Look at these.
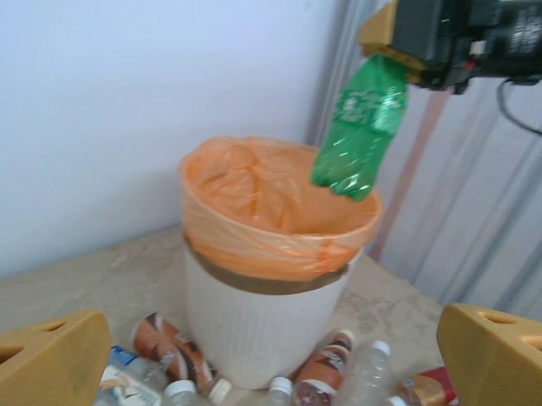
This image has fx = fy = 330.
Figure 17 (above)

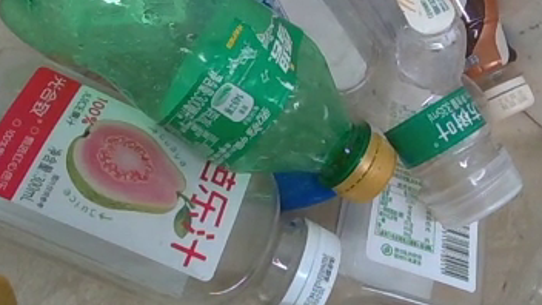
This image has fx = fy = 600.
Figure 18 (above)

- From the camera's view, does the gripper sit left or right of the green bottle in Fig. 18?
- Right
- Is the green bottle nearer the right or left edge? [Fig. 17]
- Right
